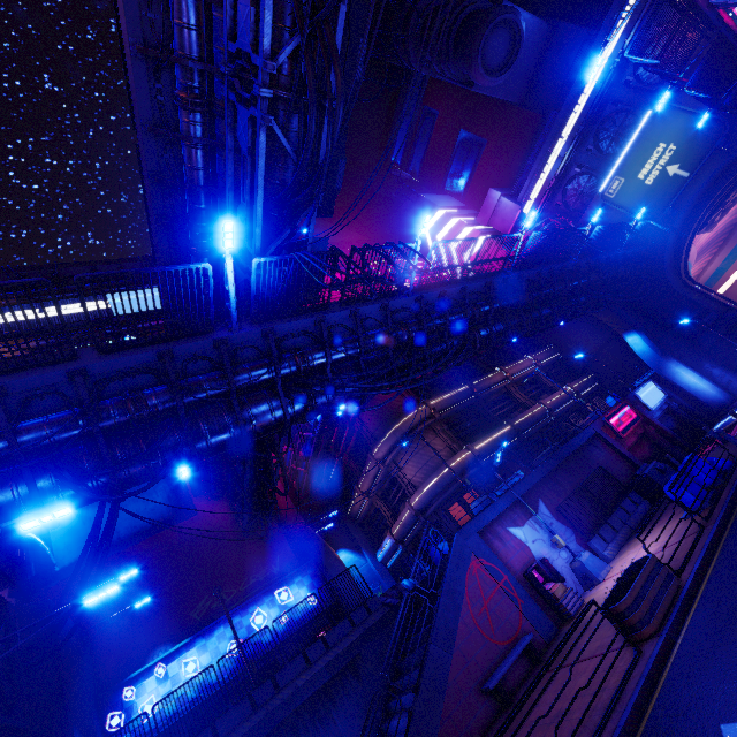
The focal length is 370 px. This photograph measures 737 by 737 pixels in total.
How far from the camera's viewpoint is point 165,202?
13.6m

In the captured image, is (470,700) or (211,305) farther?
(470,700)

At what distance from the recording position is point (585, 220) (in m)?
35.4

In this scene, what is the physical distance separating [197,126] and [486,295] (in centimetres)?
1400

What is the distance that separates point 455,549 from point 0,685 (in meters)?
16.4

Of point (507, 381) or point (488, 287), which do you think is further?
point (507, 381)

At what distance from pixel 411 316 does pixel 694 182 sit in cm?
2964

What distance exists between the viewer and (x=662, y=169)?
2994cm

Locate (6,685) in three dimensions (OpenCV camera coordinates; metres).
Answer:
(-11.66, 10.22, 11.87)

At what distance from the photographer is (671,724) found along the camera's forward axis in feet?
20.1

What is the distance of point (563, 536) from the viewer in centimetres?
1691

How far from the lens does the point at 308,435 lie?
2947 centimetres

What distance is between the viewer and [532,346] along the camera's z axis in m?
40.9

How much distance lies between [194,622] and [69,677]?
7.11m

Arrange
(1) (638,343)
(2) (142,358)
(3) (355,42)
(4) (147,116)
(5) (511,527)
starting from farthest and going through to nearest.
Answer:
(1) (638,343) → (5) (511,527) → (3) (355,42) → (4) (147,116) → (2) (142,358)

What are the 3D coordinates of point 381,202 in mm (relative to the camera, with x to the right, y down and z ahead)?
(2265, -28463, 63031)

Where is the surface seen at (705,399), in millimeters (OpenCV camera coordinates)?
(24423, 2213, 26719)

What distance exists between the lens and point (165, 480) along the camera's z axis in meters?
28.0

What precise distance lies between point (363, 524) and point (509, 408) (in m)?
17.2

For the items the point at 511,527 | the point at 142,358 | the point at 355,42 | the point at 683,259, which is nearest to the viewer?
the point at 142,358

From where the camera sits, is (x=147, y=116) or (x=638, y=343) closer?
(x=147, y=116)

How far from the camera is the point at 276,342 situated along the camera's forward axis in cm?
1239

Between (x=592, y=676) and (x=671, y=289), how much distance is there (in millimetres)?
35245
